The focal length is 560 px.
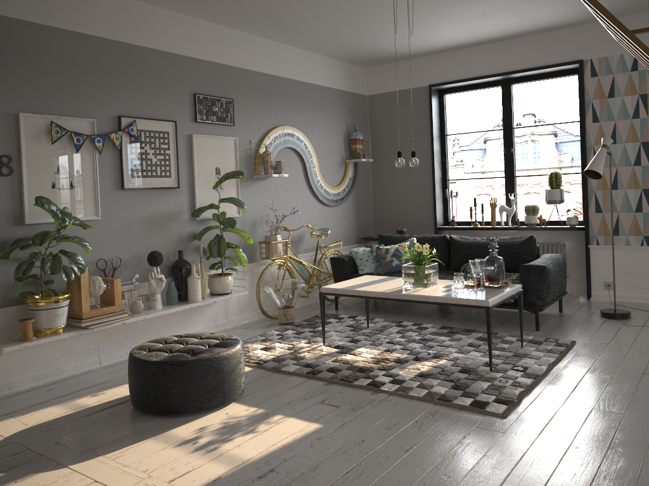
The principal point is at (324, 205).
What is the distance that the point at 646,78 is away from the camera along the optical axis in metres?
5.77

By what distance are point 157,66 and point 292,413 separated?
3219 mm

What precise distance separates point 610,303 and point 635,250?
0.61 m

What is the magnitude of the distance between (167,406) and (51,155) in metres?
2.07

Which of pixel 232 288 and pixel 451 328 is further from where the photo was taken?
pixel 232 288

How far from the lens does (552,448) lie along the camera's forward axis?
2.72 metres

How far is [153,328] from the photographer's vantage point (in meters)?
4.84

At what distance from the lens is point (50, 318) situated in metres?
3.81

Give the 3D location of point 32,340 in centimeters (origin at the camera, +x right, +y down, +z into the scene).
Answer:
(-194, 91, 373)

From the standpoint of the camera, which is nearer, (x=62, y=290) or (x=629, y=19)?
(x=62, y=290)

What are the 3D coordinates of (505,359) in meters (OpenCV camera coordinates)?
(1.32, 1.13, 4.09)

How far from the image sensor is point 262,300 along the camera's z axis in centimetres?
596

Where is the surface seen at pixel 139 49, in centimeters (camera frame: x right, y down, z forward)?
(-158, -133, 479)

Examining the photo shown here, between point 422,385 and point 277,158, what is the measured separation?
3314 millimetres

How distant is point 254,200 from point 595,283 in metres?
3.82

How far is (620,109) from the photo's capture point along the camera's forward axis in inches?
233

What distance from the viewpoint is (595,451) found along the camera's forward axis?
8.76ft

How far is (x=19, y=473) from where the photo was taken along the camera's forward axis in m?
2.70

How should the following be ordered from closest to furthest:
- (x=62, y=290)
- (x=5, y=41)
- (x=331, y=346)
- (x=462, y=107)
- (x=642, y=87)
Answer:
(x=5, y=41) → (x=62, y=290) → (x=331, y=346) → (x=642, y=87) → (x=462, y=107)

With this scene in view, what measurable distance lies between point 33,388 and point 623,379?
13.1 ft

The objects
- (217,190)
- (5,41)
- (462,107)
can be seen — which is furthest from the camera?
(462,107)

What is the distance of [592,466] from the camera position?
253 cm

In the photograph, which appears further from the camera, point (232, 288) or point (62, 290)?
point (232, 288)
